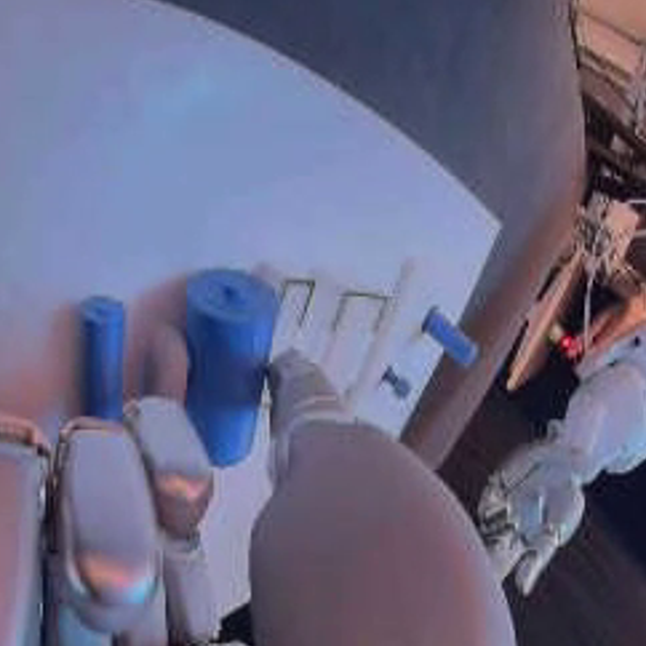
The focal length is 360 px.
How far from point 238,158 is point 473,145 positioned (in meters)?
0.20

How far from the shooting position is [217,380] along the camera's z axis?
12.2cm

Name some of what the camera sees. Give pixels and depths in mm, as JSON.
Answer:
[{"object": "white board", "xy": [124, 124], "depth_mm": 91}, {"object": "slot outlines", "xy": [348, 318], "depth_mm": 191}, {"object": "thinner blue pin", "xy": [102, 351], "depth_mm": 95}, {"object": "cylinder", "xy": [230, 359], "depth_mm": 120}]

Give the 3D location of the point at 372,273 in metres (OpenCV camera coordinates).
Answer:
(0.029, -0.023, 0.217)

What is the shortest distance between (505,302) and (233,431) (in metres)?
0.50

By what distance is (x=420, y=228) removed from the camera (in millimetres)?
239

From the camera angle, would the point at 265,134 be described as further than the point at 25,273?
Yes

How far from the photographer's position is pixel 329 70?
0.14 meters

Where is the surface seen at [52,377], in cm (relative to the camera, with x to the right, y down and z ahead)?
(-9.0, 1.1, 9.8)

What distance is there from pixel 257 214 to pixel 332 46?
6.4 cm

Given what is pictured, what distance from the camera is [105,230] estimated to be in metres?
0.10

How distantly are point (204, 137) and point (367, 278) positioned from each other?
0.406ft

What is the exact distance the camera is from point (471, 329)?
0.44 metres

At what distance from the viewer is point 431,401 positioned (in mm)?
455

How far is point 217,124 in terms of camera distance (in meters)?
0.11

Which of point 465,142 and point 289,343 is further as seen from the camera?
point 465,142

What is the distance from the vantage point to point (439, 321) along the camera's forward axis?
0.922ft

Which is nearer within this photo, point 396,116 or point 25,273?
point 25,273
